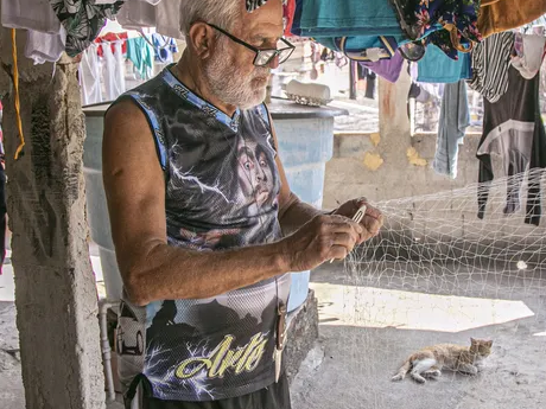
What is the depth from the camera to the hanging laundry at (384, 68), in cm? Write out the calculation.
Opposite edges: (360, 64), (403, 64)
True span parallel to the image plane ≈ 29.7 cm
Span in the image = 403 - 360 = 43 px
Focal length ≈ 640 px
Distance = focal length · true span / span in the image = 640 · 29.7 / 43 = 442.0 cm
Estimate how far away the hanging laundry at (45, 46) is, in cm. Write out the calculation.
Opposite edges: (25, 46), (65, 46)
True span parallel to the image plane ≈ 13.5 cm
Span in the image = 65 - 25 = 40 px
Distance = focal length · true span / span in the image = 640 · 13.5 / 40 = 216.0 cm
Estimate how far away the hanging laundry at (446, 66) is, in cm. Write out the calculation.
Opposite edges: (417, 64), (471, 64)
True span parallel to the image plane ≈ 33.1 cm
Span in the image = 471 - 417 = 54 px
Distance = focal length · true span / span in the image = 640 · 33.1 / 54 = 392.3 cm
